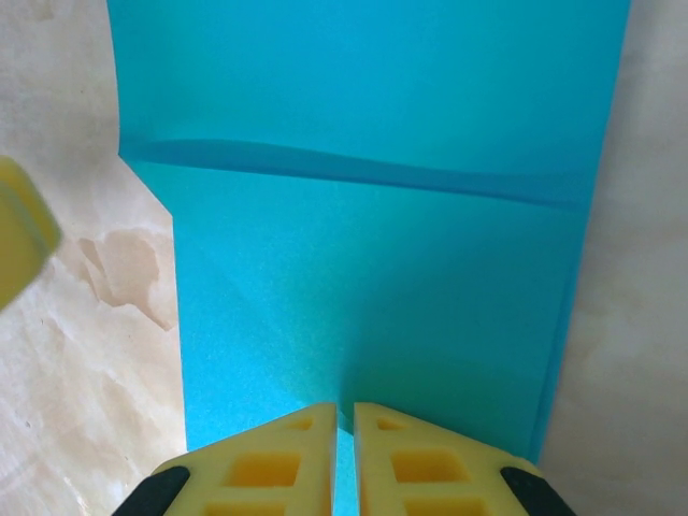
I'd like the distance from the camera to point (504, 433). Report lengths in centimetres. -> 7.7 cm
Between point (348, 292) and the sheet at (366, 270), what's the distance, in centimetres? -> 0.7 cm
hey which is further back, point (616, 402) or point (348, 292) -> point (348, 292)
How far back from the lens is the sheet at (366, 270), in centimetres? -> 8.4 cm
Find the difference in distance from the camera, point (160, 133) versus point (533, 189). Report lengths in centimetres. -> 4.0 cm
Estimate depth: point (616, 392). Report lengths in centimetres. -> 6.6 cm
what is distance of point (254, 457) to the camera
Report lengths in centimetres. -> 7.0 cm
